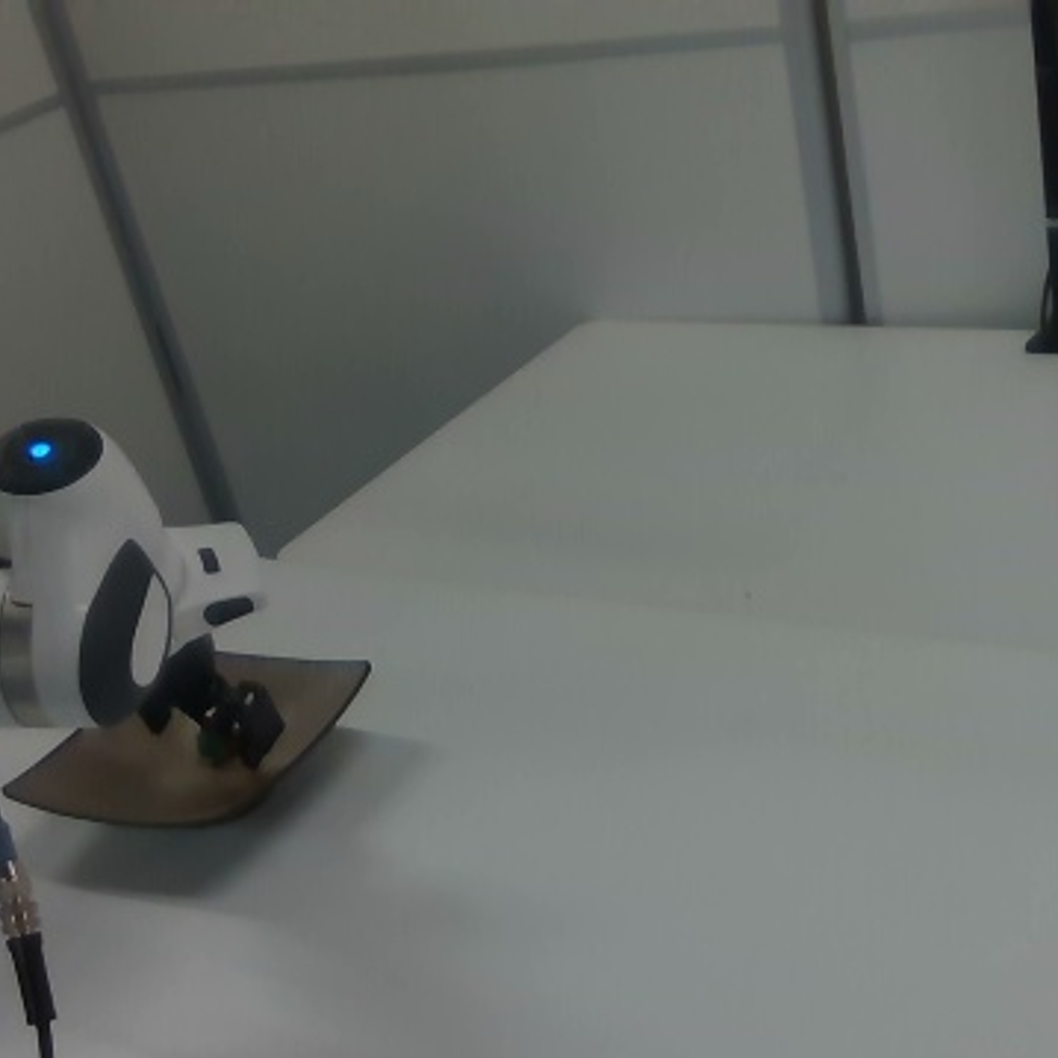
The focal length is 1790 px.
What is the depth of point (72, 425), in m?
1.066
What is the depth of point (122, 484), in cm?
106.9
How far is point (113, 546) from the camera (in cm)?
106.2
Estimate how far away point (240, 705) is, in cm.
124.6
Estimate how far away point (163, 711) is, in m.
1.352
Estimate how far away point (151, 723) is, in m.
1.341
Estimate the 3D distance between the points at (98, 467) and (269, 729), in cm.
29.4
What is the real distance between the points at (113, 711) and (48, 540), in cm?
10.6
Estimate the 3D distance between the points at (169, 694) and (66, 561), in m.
0.204
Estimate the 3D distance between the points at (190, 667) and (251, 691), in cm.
5.0
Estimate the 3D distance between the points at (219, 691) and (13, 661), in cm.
23.7
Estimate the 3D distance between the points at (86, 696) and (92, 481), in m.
0.126
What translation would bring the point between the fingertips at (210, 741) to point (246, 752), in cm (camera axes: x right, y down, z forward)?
3.6, 0.8, -3.5
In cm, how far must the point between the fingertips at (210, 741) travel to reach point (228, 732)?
7.3
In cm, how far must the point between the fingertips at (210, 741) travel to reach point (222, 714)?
7.5
